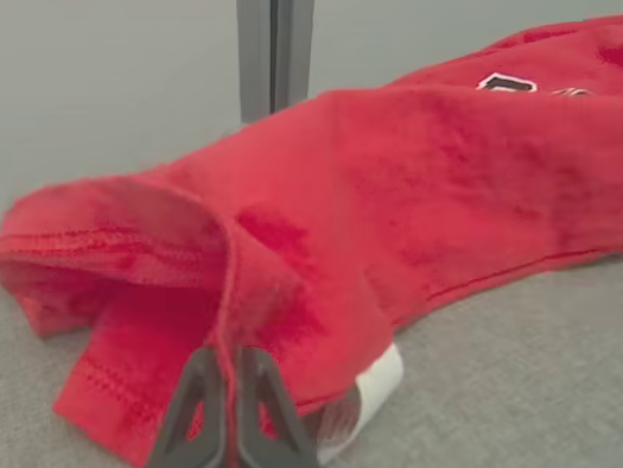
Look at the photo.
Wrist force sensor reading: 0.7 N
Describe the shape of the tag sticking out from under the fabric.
A curled, rounded loop

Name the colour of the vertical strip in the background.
The vertical strip is grey.

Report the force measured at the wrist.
0.7 N

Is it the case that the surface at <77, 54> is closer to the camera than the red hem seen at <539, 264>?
Nope.

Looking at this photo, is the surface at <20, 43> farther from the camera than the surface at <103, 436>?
Yep.

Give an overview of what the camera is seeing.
A crumpled red garment lies on a grey, textured surface, with a gripper's two fingers at its near edge. A white tag pokes out from underneath, and part of a black and white print shows near the top right. Behind it is a plain pale grey panel with a darker vertical strip.

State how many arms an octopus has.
Eight arms

